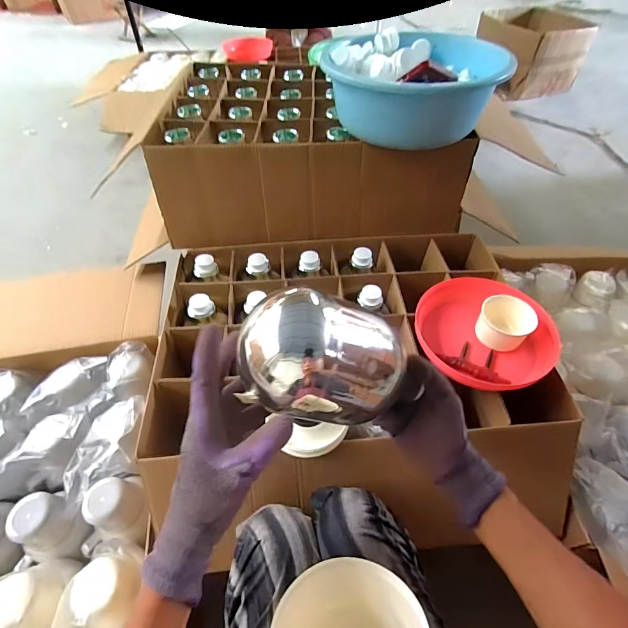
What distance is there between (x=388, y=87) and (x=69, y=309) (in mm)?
978

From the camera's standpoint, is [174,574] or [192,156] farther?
[192,156]

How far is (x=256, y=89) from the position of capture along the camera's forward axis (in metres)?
0.936

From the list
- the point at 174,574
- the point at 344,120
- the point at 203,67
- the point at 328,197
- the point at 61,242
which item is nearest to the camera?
the point at 174,574

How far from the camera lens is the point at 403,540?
0.436 meters

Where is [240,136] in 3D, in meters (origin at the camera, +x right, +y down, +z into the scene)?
(-0.156, -0.375, 0.775)

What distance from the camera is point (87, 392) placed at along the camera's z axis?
810mm

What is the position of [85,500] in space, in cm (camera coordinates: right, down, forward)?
(-41.9, 34.2, 67.2)

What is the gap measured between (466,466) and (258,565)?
0.823ft

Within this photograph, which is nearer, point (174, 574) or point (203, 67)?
point (174, 574)

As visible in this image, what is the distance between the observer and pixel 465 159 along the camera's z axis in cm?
75.1

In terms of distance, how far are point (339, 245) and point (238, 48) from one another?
4.911 ft

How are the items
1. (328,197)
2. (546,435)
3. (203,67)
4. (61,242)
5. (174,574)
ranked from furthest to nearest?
(61,242)
(203,67)
(328,197)
(546,435)
(174,574)

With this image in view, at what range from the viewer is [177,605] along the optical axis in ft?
0.845

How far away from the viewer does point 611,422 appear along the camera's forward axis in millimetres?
712

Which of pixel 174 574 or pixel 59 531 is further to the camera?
pixel 59 531

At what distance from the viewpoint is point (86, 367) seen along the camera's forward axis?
0.815 m

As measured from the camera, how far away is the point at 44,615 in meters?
0.558

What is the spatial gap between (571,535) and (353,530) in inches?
17.89

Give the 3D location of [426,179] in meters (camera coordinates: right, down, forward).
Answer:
(0.234, -0.281, 0.766)

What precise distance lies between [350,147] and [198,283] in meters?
0.423

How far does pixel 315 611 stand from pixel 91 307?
1.026 m

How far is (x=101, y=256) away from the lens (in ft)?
5.144
